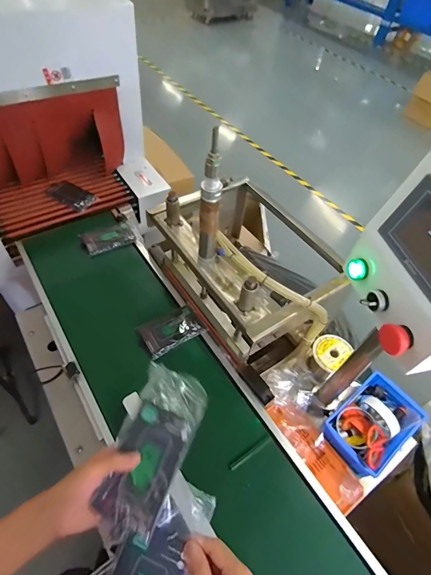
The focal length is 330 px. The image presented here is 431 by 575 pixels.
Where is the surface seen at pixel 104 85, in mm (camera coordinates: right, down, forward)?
(-317, -575, 934)

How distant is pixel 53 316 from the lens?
2.510 ft

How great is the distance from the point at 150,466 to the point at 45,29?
3.622ft

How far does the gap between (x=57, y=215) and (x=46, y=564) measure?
95.8 cm

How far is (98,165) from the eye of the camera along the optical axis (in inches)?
42.82

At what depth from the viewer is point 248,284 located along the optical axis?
0.551m

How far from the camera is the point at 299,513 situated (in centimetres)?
67.1

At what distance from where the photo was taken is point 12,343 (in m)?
1.368

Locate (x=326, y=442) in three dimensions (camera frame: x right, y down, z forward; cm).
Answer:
(24.7, 34.5, 73.6)

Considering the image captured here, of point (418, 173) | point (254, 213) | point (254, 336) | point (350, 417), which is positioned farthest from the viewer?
point (254, 213)

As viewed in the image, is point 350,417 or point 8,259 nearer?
point 350,417

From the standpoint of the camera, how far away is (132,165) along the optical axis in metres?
1.129

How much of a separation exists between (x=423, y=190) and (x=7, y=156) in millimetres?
1068

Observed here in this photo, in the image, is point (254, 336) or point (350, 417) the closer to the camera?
point (254, 336)

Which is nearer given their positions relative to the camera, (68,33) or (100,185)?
(68,33)

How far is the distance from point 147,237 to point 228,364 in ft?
2.068

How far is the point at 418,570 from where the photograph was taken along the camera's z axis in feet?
3.337

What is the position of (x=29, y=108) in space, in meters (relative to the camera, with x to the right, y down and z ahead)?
(-0.505, -0.486, 0.889)

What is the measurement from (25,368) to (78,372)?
0.800 meters

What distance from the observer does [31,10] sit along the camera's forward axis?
0.861m

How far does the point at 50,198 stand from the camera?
102.3 centimetres

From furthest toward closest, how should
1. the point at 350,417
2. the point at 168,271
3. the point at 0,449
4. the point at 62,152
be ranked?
the point at 0,449 > the point at 62,152 > the point at 168,271 > the point at 350,417

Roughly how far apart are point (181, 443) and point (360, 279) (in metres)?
0.327
